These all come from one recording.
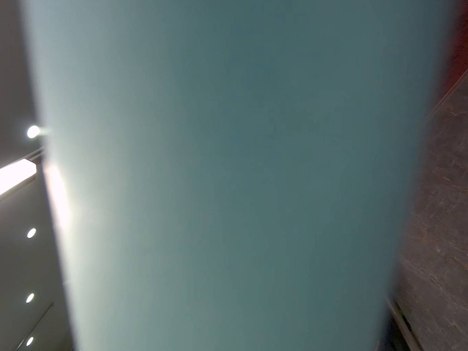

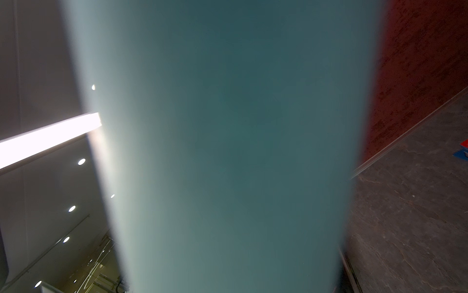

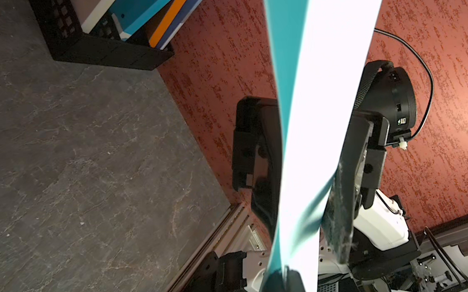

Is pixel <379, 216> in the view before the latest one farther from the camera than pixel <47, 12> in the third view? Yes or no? no
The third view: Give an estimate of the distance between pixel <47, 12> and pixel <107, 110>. about 19.6 cm
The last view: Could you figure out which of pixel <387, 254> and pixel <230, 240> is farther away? pixel <230, 240>
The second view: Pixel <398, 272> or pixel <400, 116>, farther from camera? pixel <400, 116>
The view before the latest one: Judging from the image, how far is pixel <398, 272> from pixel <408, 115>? about 46.0 cm
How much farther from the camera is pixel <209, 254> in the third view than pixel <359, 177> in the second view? 13.8 cm
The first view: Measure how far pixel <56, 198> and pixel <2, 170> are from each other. about 75.5 cm
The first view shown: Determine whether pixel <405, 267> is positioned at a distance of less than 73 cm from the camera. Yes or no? yes
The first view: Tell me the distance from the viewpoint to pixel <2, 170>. about 56.5 cm
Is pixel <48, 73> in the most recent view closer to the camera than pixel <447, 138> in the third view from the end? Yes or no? no
